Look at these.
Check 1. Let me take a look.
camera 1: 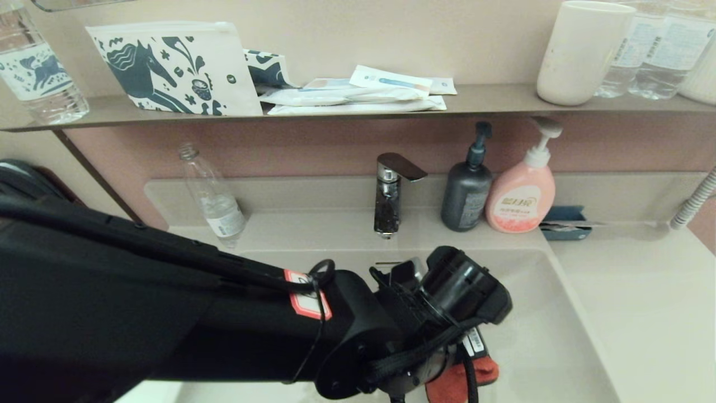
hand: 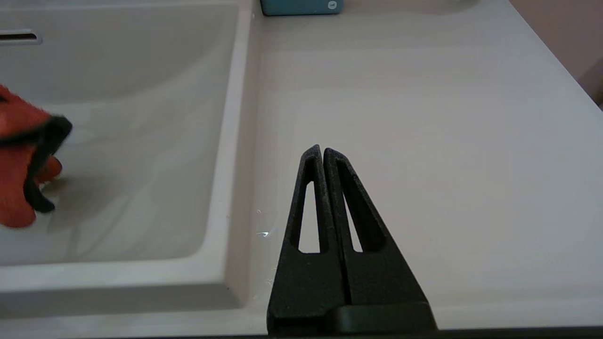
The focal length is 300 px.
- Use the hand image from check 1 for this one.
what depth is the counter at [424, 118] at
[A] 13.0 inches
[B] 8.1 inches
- [A]
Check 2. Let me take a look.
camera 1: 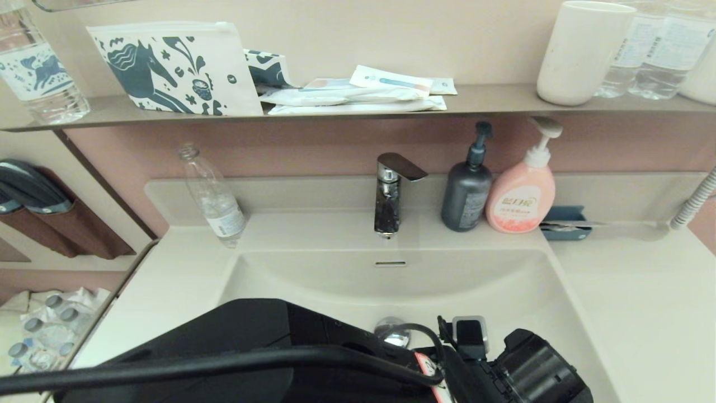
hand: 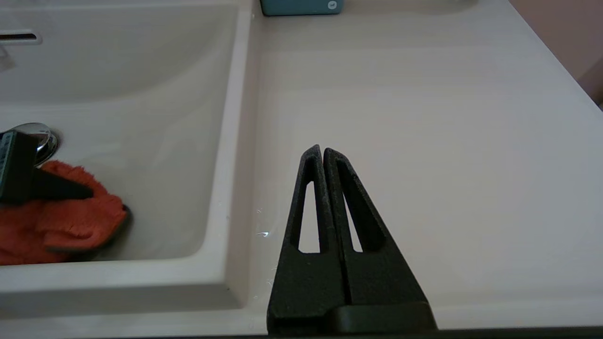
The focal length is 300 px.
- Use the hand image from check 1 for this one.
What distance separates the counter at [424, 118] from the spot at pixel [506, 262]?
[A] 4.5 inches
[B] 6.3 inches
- [B]
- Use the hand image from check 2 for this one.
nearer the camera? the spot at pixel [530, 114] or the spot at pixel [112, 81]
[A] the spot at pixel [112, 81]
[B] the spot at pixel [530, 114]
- [B]
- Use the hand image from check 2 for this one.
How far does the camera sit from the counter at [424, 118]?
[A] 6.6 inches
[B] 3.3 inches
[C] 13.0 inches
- [C]
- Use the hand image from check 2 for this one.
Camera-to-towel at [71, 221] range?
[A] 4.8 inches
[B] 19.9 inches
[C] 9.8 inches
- [C]
